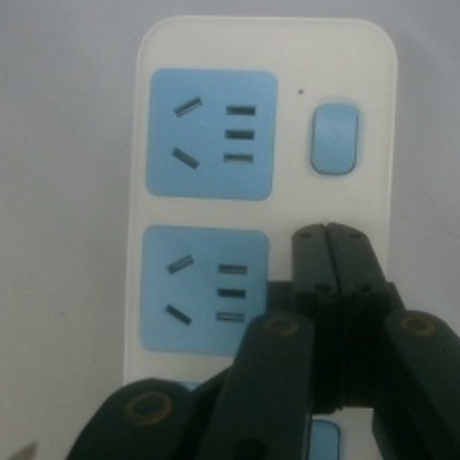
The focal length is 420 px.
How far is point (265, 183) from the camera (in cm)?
10.9
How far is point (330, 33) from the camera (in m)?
0.11
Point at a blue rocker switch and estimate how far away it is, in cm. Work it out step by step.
Pixel: (336, 138)
Edge pixels: (333, 174), (336, 105)
Size in the image = √((336 − 333)² + (174 − 105)²) = 69 px
Real size ≈ 1.8 cm
Depth = focal length × real size ÷ size in the image = 420 × 1.8 ÷ 69 = 11.0 cm
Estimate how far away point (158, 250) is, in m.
0.11
